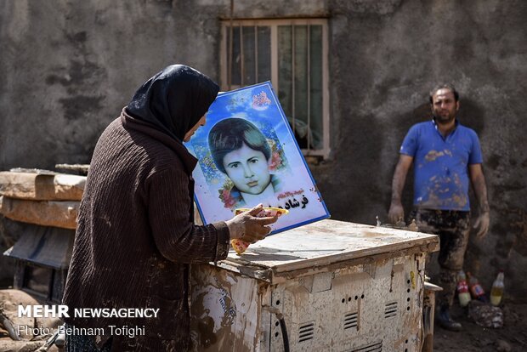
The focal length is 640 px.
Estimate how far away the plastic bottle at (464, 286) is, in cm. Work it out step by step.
Edge pixels: (459, 272), (467, 305)
True size: about 30.4 cm
Size in the image = sqrt((467 - 459)^2 + (305 - 272)^2) = 34 px
Distance from the camera = focal length * true size / size in the image = 640 * 30.4 / 34 = 572.2 cm
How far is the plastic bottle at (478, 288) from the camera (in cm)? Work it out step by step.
Edge pixels: (467, 272), (483, 301)
True size: about 30.5 cm
Size in the image = sqrt((483 - 467)^2 + (301 - 272)^2) = 33 px
Distance from the camera = focal length * true size / size in the image = 640 * 30.5 / 33 = 591.5 cm
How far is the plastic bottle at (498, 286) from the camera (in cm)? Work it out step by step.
Edge pixels: (500, 271), (494, 305)
True size: about 31.8 cm
Size in the image = sqrt((500 - 494)^2 + (305 - 271)^2) = 35 px
Distance from the camera = focal length * true size / size in the image = 640 * 31.8 / 35 = 581.5 cm
